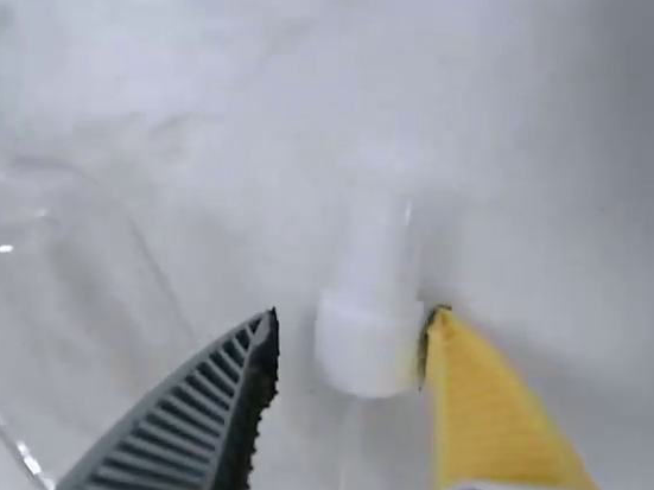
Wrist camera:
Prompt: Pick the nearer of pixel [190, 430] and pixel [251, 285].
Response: pixel [190, 430]

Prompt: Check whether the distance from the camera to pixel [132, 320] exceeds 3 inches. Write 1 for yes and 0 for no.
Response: 1

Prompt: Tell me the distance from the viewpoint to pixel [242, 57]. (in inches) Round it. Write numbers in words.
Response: five inches

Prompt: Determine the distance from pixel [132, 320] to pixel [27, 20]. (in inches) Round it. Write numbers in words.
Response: three inches

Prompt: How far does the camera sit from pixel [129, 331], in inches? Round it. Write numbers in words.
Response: six inches

